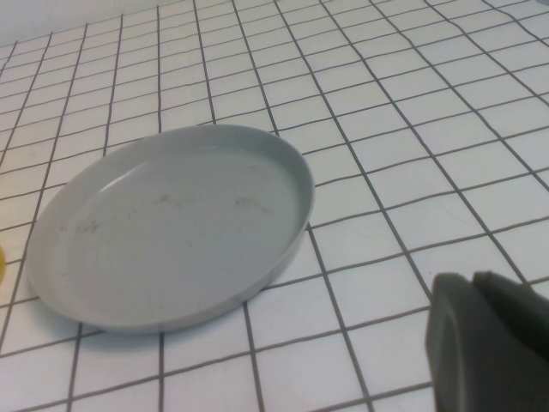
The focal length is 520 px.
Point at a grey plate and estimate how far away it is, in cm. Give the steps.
Position in the image: (171, 227)
Edges: (28, 274), (314, 187)
Apparent size = √((314 − 28)² + (274 − 187)²) = 299 px
Actual size ≈ 18.8 cm
Distance from the camera = focal length × actual size / apparent size = 520 × 18.8 / 299 = 32.7 cm
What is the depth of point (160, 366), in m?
0.278
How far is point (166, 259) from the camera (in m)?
0.333
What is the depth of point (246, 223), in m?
0.343
